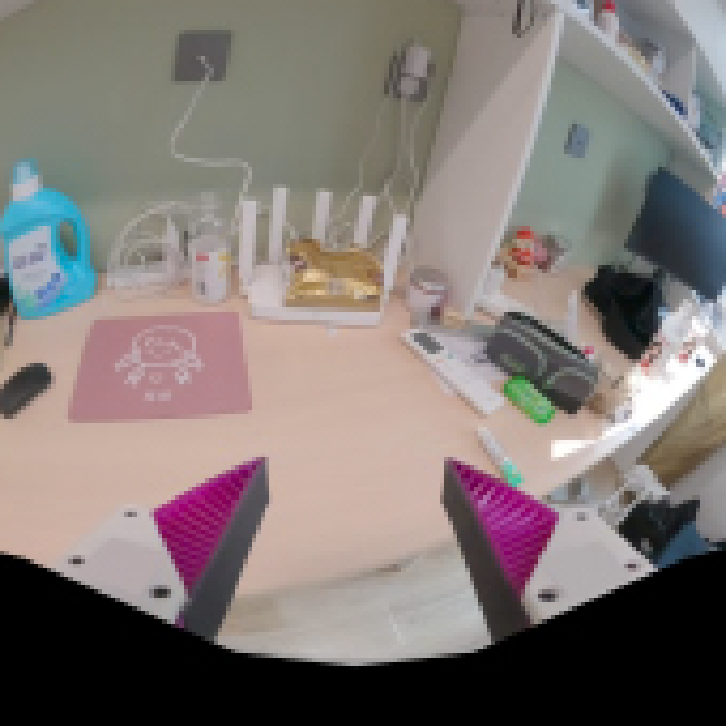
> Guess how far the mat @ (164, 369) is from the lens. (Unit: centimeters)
Its depth is about 47.3 cm.
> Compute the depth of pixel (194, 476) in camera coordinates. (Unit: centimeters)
37.6 cm or so.
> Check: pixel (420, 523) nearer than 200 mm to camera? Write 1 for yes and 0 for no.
0
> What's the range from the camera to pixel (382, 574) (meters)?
1.073 m.
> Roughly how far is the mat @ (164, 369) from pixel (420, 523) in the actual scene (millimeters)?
They're about 390 mm apart.
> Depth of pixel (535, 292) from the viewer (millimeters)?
Depth: 892 mm.
